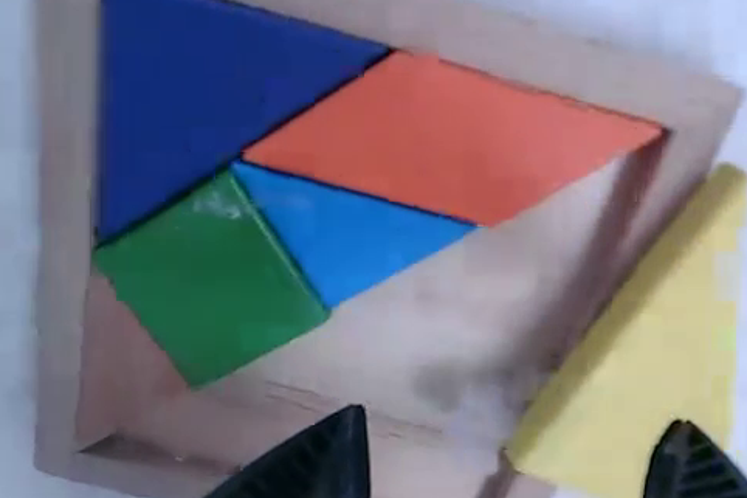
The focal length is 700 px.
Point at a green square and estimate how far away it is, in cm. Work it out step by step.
Location: (205, 275)
Edge pixels: (160, 214), (258, 355)
Apparent span = sqrt((258 - 160)^2 + (355 - 214)^2) = 172 px
True span ≈ 3.9 cm
Distance = focal length * true span / apparent span = 700 * 3.9 / 172 = 15.9 cm
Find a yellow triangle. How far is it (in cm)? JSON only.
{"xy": [656, 363], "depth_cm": 16.0}
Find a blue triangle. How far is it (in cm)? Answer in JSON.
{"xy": [349, 239], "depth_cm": 15.3}
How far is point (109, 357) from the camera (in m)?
0.172
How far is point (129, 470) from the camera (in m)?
0.181
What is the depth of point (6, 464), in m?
0.190
